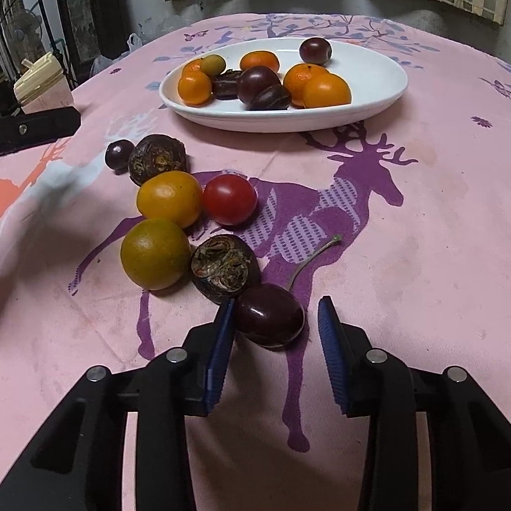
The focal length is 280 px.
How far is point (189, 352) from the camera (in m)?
0.08
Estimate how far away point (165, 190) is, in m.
0.15
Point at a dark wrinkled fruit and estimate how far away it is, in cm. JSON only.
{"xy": [225, 269], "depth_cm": 12.7}
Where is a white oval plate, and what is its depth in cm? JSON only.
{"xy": [379, 78], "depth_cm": 25.3}
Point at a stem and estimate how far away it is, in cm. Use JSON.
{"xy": [303, 264], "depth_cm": 14.5}
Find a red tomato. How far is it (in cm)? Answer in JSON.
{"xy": [230, 199], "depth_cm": 14.9}
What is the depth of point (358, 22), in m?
0.44
